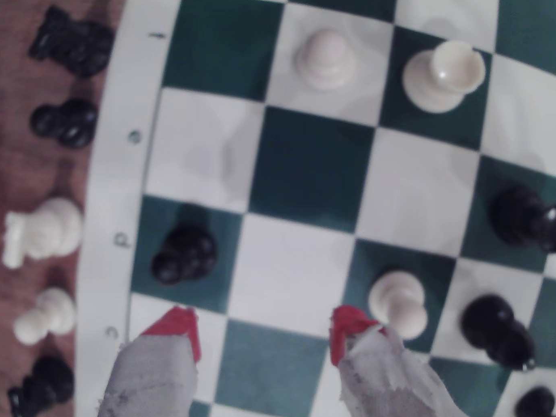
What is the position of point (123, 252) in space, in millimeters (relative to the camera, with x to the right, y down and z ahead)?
(-57, 16, 175)

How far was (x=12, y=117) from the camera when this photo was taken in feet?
0.569

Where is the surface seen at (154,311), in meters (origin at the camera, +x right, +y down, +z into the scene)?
(-0.046, 0.038, 0.177)

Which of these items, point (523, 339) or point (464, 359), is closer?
point (523, 339)

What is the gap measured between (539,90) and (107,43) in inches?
6.28

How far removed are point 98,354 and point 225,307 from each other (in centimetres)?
5.9

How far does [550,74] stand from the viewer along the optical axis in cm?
15.4

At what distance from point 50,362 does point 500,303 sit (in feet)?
0.586

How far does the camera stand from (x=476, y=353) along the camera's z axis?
16.9 cm

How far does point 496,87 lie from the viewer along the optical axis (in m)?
0.157

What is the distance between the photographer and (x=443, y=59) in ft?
0.415

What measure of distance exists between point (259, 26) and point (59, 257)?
0.115 meters

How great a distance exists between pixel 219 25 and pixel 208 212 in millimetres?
66

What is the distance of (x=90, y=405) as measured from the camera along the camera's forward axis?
7.25 inches

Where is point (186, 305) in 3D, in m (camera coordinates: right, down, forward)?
(-0.033, 0.035, 0.175)

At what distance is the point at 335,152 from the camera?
0.165 m

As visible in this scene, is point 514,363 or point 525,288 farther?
point 525,288

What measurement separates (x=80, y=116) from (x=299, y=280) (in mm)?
97

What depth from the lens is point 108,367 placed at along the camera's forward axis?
0.594 feet

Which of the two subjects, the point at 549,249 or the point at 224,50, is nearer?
the point at 549,249

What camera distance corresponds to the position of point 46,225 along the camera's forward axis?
156 mm
